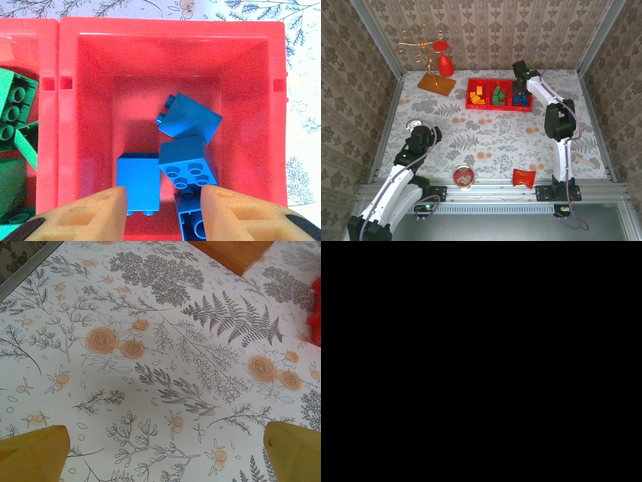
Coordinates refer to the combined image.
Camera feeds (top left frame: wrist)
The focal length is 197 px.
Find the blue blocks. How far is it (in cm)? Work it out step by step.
Location: (188, 118)
Opposite edges: (167, 110), (213, 135)
Span in pixels = √((213 - 167)² + (135 - 110)²) = 52 px
True span ≈ 3.9 cm
Distance = focal length · true span / span in pixels = 197 · 3.9 / 52 = 14.8 cm
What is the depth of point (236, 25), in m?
0.103
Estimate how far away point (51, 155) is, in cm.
9.9
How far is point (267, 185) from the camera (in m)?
0.105
